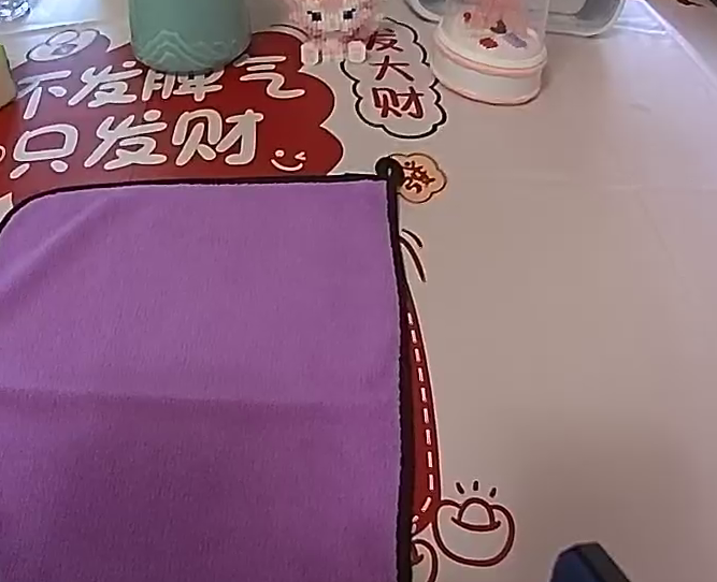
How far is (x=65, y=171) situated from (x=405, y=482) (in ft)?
1.17

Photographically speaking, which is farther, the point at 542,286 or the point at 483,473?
the point at 542,286

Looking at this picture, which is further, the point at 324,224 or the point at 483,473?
the point at 324,224

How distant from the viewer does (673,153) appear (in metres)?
0.55

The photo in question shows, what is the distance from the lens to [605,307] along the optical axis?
1.378 ft

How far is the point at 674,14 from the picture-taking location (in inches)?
99.32

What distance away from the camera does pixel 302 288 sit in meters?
0.41

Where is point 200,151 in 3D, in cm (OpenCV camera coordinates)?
(-12.1, -11.1, 49.7)

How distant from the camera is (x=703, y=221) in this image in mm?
491

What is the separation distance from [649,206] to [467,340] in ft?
0.73

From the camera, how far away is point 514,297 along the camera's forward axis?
41.9 cm

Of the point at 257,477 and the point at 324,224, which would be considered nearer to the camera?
the point at 257,477

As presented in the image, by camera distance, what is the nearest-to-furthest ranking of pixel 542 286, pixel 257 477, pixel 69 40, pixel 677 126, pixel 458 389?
pixel 257 477, pixel 458 389, pixel 542 286, pixel 677 126, pixel 69 40

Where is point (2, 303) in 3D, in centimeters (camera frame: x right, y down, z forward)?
(-22.9, 0.4, 38.2)

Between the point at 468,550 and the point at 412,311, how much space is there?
0.499 feet

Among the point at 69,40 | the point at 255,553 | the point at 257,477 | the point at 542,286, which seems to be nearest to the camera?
the point at 255,553

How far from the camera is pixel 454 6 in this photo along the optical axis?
0.54 metres

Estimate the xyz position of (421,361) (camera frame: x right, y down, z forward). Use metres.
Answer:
(0.037, 0.041, 0.382)

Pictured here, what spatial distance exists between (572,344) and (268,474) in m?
0.20

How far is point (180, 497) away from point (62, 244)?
208mm

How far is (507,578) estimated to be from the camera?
30.1cm

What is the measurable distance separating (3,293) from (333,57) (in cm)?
37.2

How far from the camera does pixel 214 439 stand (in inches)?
13.18
